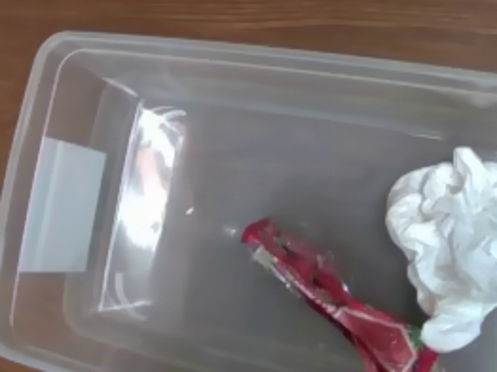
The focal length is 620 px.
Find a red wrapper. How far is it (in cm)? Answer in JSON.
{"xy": [397, 361], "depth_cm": 35.5}
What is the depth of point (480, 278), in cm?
31.0
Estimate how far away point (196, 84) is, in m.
0.39
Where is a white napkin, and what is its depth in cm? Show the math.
Location: (461, 209)
Opposite edges: (444, 163), (489, 312)
Size in pixels = sqrt((489 - 444)^2 + (312 - 163)^2) = 156 px
Physical size: about 8.3 cm
Distance = focal length * physical size / size in pixels = 620 * 8.3 / 156 = 33.0 cm
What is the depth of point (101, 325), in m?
0.43
